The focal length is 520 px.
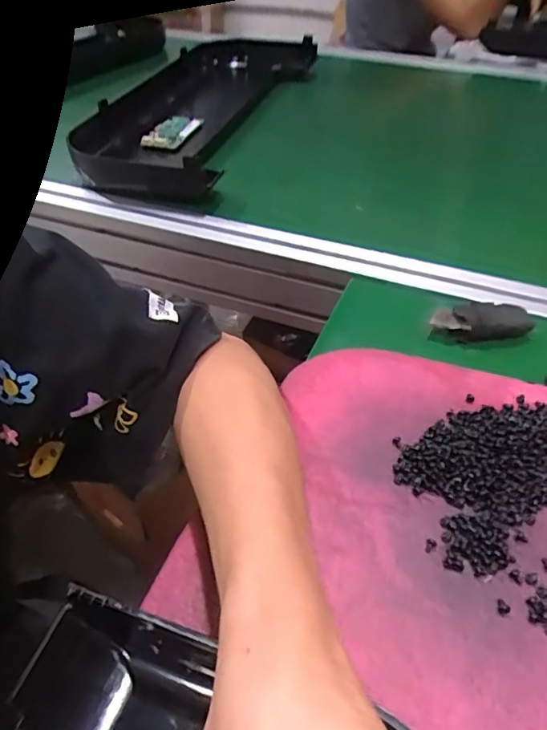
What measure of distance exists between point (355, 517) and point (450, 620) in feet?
0.21

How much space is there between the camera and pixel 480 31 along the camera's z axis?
936 mm

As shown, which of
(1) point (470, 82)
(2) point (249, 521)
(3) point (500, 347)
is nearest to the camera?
(2) point (249, 521)

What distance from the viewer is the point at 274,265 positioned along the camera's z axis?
0.49 m

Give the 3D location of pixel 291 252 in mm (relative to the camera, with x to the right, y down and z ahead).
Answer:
(17, -104, 477)

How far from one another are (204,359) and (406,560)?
0.507 feet

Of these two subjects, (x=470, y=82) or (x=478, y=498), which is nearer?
(x=478, y=498)

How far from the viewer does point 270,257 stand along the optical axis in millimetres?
485

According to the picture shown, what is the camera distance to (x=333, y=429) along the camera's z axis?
319 millimetres

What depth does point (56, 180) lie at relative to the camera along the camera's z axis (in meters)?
0.57

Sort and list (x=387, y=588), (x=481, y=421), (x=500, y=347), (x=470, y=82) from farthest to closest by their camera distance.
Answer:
1. (x=470, y=82)
2. (x=500, y=347)
3. (x=481, y=421)
4. (x=387, y=588)

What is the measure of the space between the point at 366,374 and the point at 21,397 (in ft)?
0.69

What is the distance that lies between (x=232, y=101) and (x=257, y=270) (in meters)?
0.52

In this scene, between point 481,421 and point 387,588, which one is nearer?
point 387,588

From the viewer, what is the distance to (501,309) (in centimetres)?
39.0

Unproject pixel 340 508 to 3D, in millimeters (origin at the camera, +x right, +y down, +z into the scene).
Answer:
(37, 78, 282)

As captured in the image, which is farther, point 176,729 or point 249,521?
point 176,729

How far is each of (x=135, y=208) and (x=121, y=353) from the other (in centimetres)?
31.5

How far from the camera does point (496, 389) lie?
0.34 m

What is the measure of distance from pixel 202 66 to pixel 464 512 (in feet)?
2.76

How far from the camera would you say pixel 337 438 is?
0.32 metres

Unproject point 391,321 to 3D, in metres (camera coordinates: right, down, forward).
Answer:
(0.104, -0.038, 0.454)

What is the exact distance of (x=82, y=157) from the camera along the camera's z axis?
54.9 centimetres
